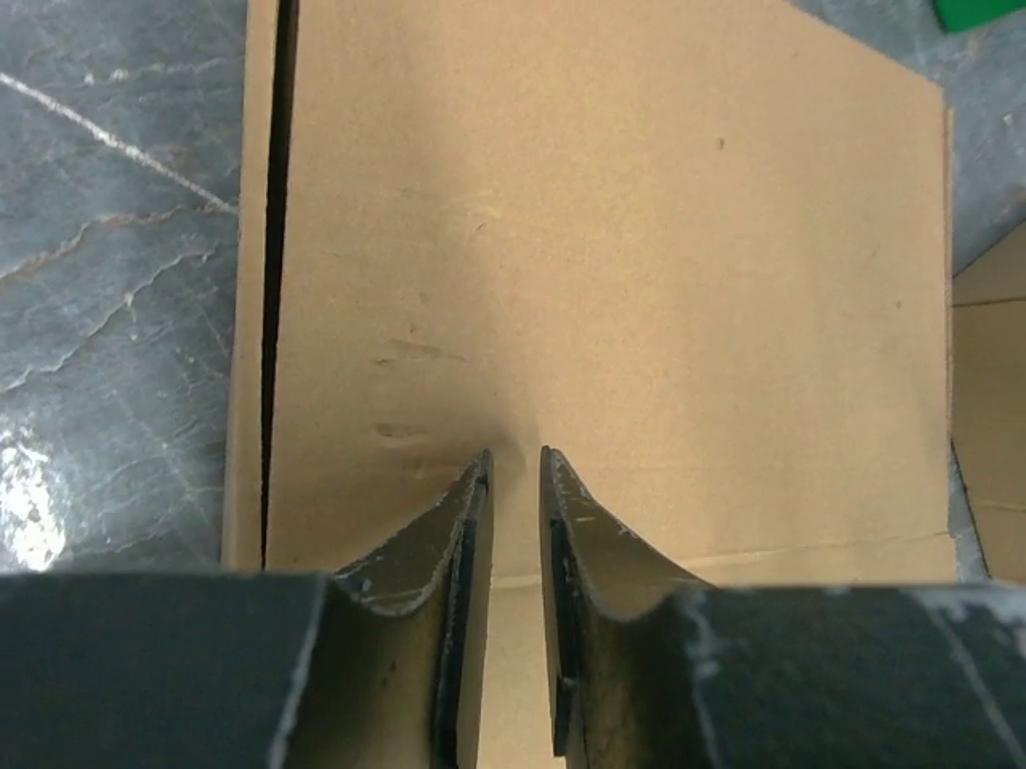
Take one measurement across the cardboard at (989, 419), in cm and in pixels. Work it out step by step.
Actual span ~ 19.2 cm
Edge pixels: (989, 253), (989, 567)
Apparent span = 567 - 253 = 314 px
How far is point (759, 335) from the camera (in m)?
0.20
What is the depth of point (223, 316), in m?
0.18
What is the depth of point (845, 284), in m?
0.22
